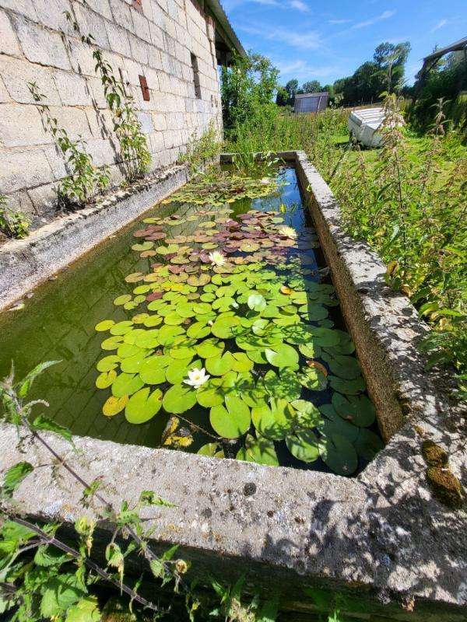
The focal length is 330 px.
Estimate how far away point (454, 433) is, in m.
0.735
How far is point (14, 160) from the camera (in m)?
1.561
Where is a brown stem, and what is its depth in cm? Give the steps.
Location: (86, 560)
Edge pixels: (9, 515), (157, 609)
Apparent size = √((157 - 9)² + (609 - 515)²) = 175 px
Actual size ≈ 35.1 cm
Distance = focal length × actual size / apparent size = 330 × 35.1 / 175 = 66.2 cm
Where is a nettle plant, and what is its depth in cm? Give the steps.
Location: (120, 113)
Edge pixels: (68, 11), (143, 176)
Apparent size = √((143 - 68)² + (176 - 11)²) = 181 px
Actual size ≈ 127.6 cm
Distance = focal length × actual size / apparent size = 330 × 127.6 / 181 = 232.6 cm
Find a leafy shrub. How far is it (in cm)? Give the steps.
Location: (75, 160)
Edge pixels: (34, 82), (89, 199)
Apparent size = √((89 - 34)² + (199 - 82)²) = 129 px
Actual size ≈ 73.2 cm
Distance = focal length × actual size / apparent size = 330 × 73.2 / 129 = 187.3 cm
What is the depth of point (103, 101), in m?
2.154
